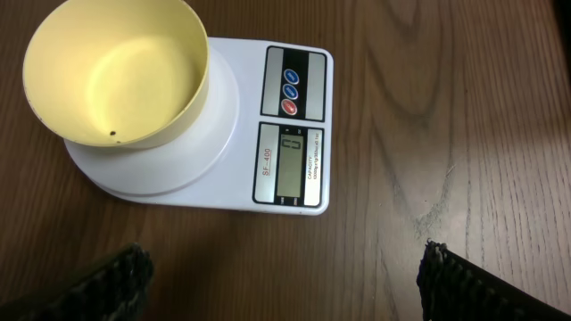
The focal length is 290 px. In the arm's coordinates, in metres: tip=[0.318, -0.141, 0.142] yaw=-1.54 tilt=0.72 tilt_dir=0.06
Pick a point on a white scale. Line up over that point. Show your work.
White scale: at (246, 163)
Going straight down, the gripper lands at: (290, 248)
Gap right in the image ≈ -0.036 m
Gap up in the image ≈ 0.066 m
Image right, in the arm's axes = (cos(yaw), sin(yaw)) = (cos(-1.54), sin(-1.54)) = (0.031, -1.000)
Image up, in the arm's axes = (-sin(yaw), cos(yaw)) = (1.000, 0.031)
Move = gap right × image right + gap up × image up = -0.036 × (0.031, -1.000) + 0.066 × (1.000, 0.031) = (0.065, 0.038) m
Goal = tip + move = (0.318, -0.141) + (0.065, 0.038) = (0.383, -0.103) m
Length of the move = √(0.065² + 0.038²) = 0.075 m
Lined up already (within 0.02 m)? 0.075 ≥ 0.02, so no
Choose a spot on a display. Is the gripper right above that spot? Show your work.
Display: at (290, 170)
Going straight down, the gripper lands at: (290, 248)
Gap right in the image ≈ 0.000 m
Gap up in the image ≈ 0.062 m
Image right, in the arm's axes = (cos(yaw), sin(yaw)) = (cos(-1.54), sin(-1.54)) = (0.031, -1.000)
Image up, in the arm's axes = (-sin(yaw), cos(yaw)) = (1.000, 0.031)
Move = gap right × image right + gap up × image up = 0.000 × (0.031, -1.000) + 0.062 × (1.000, 0.031) = (0.062, 0.002) m
Goal = tip + move = (0.318, -0.141) + (0.062, 0.002) = (0.380, -0.139) m
Length of the move = √(0.062² + 0.002²) = 0.062 m
Lined up (within 0.02 m)? 0.062 ≥ 0.02, so no
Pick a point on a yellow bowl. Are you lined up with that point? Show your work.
Yellow bowl: at (116, 61)
Going straight down, the gripper lands at: (290, 248)
Gap right in the image ≈ -0.139 m
Gap up in the image ≈ 0.142 m
Image right, in the arm's axes = (cos(yaw), sin(yaw)) = (cos(-1.54), sin(-1.54)) = (0.031, -1.000)
Image up, in the arm's axes = (-sin(yaw), cos(yaw)) = (1.000, 0.031)
Move = gap right × image right + gap up × image up = -0.139 × (0.031, -1.000) + 0.142 × (1.000, 0.031) = (0.138, 0.143) m
Goal = tip + move = (0.318, -0.141) + (0.138, 0.143) = (0.456, 0.002) m
Length of the move = √(0.138² + 0.143²) = 0.199 m
Lined up (within 0.02 m)? 0.199 ≥ 0.02, so no
